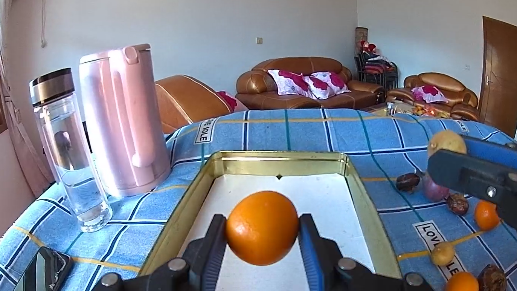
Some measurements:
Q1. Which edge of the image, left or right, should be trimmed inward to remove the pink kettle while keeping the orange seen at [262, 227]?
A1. left

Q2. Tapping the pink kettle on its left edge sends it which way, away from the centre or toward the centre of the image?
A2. toward the centre

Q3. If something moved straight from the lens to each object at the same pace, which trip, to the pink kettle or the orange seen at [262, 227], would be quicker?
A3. the orange

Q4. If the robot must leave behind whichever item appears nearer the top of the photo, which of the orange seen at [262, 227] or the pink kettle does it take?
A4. the orange

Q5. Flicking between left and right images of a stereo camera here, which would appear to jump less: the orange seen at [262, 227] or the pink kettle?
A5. the pink kettle

